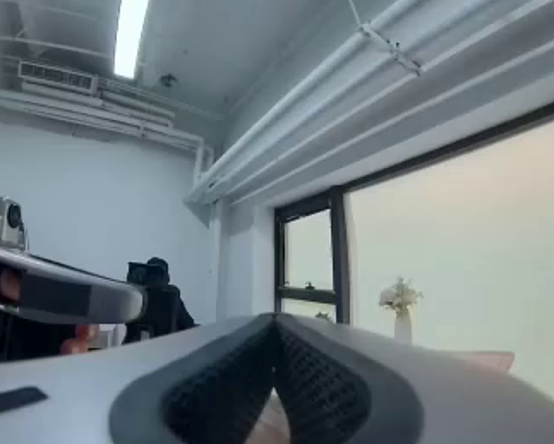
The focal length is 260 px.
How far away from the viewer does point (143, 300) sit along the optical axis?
0.158 metres

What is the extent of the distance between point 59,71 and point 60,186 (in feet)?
4.409

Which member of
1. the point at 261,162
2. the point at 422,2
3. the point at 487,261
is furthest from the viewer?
the point at 261,162

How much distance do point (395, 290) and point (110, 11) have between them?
3.098 meters

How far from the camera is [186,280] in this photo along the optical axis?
126.45 inches

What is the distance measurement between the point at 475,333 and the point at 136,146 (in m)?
3.897

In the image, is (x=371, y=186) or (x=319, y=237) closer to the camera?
(x=371, y=186)

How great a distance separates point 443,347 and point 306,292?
129.1cm

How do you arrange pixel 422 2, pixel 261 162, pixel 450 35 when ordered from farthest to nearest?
pixel 261 162, pixel 450 35, pixel 422 2

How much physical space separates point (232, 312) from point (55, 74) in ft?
11.181

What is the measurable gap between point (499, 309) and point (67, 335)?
1.628 meters

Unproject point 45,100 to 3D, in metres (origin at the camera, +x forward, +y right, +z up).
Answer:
(2.129, -2.635, 1.290)

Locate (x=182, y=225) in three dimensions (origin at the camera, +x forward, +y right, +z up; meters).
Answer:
(3.314, -1.243, -0.062)

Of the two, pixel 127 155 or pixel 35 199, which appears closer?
pixel 35 199

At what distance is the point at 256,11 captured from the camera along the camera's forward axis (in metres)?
1.849

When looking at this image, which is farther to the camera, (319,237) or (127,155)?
(127,155)

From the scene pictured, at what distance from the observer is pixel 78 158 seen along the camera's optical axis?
2.717 m

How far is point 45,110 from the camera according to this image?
2.248 m

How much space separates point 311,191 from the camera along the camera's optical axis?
2.235 metres

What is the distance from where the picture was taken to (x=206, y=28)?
2.025 meters

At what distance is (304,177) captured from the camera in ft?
6.770

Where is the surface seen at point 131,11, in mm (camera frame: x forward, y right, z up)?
(1339, -1060, 1477)

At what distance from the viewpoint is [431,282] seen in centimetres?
143.2
